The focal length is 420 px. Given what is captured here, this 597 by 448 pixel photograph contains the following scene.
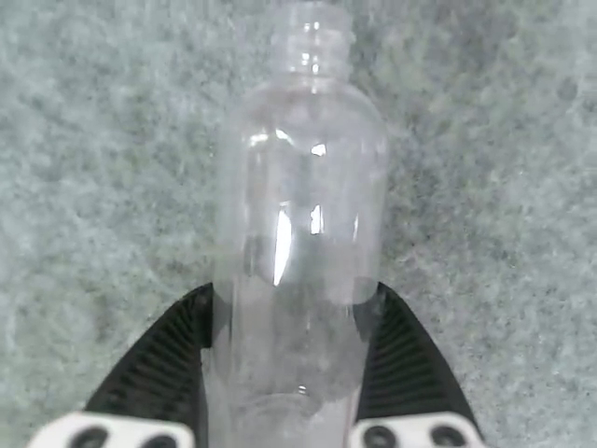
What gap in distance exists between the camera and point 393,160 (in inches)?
4.91

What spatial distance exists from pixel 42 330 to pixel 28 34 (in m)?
0.080

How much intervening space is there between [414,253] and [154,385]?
3.27 inches

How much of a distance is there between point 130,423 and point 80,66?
8.8 centimetres

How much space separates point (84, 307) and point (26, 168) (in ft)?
0.134

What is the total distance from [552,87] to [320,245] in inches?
3.36

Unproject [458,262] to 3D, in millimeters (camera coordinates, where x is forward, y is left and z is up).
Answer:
(135, -49, -12)

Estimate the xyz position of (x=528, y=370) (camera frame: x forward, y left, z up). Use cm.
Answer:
(14.8, -7.7, -5.1)

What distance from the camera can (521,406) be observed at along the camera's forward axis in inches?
5.92

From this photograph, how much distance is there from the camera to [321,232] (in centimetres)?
11.5

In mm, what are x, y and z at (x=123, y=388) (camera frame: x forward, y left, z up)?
(84, 36, -33)

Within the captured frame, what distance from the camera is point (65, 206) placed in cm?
11.5

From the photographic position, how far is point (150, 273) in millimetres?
122

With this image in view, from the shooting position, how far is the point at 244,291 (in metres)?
0.116

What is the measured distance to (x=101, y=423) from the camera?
0.072 metres

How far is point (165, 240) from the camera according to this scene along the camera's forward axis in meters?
0.121

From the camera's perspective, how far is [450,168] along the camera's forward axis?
128mm

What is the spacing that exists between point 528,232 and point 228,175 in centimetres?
9.7
